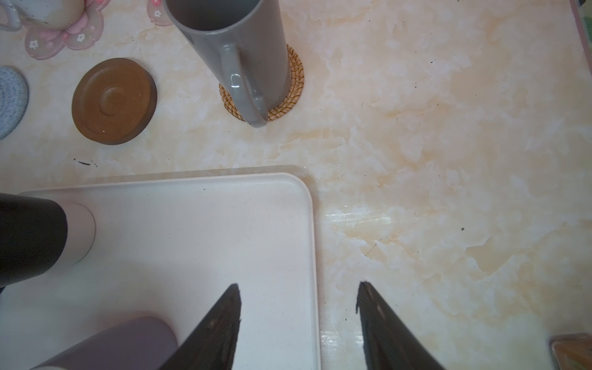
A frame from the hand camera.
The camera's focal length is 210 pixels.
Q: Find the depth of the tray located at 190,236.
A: I'd say 23.6 centimeters.
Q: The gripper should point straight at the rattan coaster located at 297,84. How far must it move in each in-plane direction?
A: 0.2 centimeters to the right and 6.8 centimeters up.
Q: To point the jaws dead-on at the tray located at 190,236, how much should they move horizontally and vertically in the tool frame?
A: The alignment correction needed for the tray located at 190,236 in the gripper's frame is 12.1 centimeters to the left and 7.6 centimeters down.
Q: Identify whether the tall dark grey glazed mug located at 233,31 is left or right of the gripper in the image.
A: Left, I think.
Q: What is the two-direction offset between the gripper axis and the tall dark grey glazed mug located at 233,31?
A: The gripper should go 4.2 centimeters to the left and 10.6 centimeters up.
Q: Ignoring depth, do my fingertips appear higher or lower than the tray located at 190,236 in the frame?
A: The fingertips are lower in the frame.
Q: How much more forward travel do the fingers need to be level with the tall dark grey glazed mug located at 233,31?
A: 10.5 centimeters or so.
